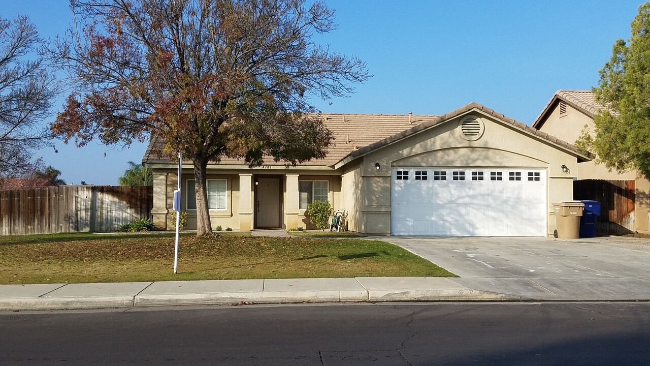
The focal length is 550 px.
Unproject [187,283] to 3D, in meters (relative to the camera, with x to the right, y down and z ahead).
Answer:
(-2.64, 1.94, 10.58)

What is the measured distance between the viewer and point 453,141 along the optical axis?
65.3 ft

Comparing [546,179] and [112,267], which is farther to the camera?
[546,179]

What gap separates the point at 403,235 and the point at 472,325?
11763 millimetres

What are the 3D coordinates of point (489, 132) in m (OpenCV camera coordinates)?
(5.97, -1.84, 20.00)

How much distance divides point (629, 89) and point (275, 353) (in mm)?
17181

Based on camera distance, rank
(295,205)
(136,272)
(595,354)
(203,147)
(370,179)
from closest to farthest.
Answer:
(595,354)
(136,272)
(203,147)
(370,179)
(295,205)

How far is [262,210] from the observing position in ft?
81.5

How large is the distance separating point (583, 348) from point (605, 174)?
20.1 m

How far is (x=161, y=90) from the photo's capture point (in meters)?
13.9

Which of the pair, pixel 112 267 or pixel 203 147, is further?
pixel 203 147

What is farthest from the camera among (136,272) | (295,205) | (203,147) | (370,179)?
(295,205)

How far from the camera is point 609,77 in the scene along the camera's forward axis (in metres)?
19.7

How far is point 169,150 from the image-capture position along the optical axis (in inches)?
539

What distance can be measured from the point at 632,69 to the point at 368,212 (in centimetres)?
1018

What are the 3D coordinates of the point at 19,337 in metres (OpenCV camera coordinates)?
(-4.00, 2.02, 7.20)

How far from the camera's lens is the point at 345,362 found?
6.10 meters

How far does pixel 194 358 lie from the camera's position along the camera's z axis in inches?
246

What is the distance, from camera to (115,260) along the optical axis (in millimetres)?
13406

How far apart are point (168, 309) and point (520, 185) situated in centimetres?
1493

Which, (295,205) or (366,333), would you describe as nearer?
(366,333)

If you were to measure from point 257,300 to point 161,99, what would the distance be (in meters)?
6.36

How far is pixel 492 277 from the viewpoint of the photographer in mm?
11594
